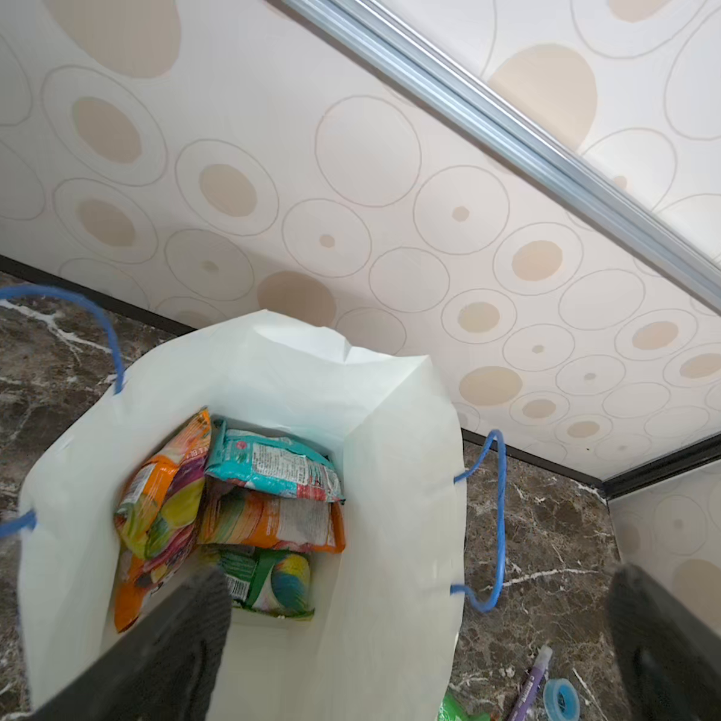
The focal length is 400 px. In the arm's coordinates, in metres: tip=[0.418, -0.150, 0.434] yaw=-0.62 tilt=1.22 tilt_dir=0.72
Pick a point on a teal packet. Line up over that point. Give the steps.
Teal packet: at (274, 465)
Going straight down, the gripper lands at: (179, 680)
Offset right in the image ≈ 0.020 m
Offset up in the image ≈ 0.161 m
Image right, in the arm's axes = (cos(yaw), sin(yaw)) = (cos(-0.62), sin(-0.62)) = (0.814, -0.581)
Image up, in the arm's axes = (-sin(yaw), cos(yaw)) = (0.581, 0.814)
Move = offset right × image right + offset up × image up = 0.020 × (0.814, -0.581) + 0.161 × (0.581, 0.814) = (0.110, 0.119) m
Target = tip + move = (0.418, -0.150) + (0.110, 0.119) = (0.528, -0.031) m
Length of the move = √(0.110² + 0.119²) = 0.162 m
Lined up before the move (within 0.02 m)? 0.162 ≥ 0.02, so no
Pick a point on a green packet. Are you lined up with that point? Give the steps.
Green packet: at (270, 576)
Going straight down, the gripper lands at: (179, 680)
Offset right in the image ≈ 0.053 m
Offset up in the image ≈ 0.081 m
Image right, in the arm's axes = (cos(yaw), sin(yaw)) = (cos(-0.62), sin(-0.62)) = (0.814, -0.581)
Image up, in the arm's axes = (-sin(yaw), cos(yaw)) = (0.581, 0.814)
Move = offset right × image right + offset up × image up = 0.053 × (0.814, -0.581) + 0.081 × (0.581, 0.814) = (0.090, 0.035) m
Target = tip + move = (0.418, -0.150) + (0.090, 0.035) = (0.508, -0.115) m
Length of the move = √(0.090² + 0.035²) = 0.097 m
Lined up (within 0.02 m)? 0.097 ≥ 0.02, so no
